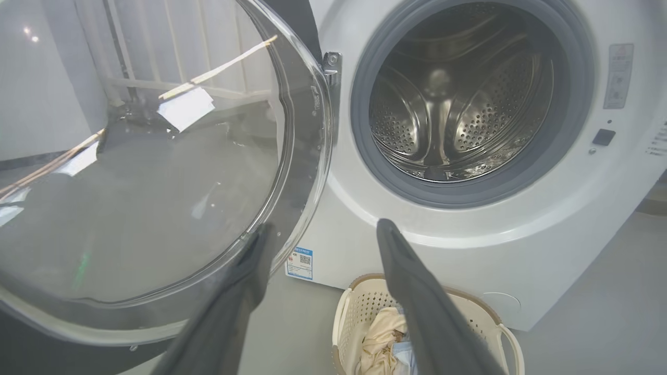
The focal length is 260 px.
In camera coordinates, the surface at (500, 25) has a depth of 12 in.
Between the surface at (334, 356) and the surface at (486, 317), the one closer to the camera is the surface at (334, 356).
From the camera's viewpoint, the closer of the surface at (613, 293) and the surface at (543, 159) is the surface at (543, 159).
In this image, the depth of the surface at (553, 292) is roughly 18 in.
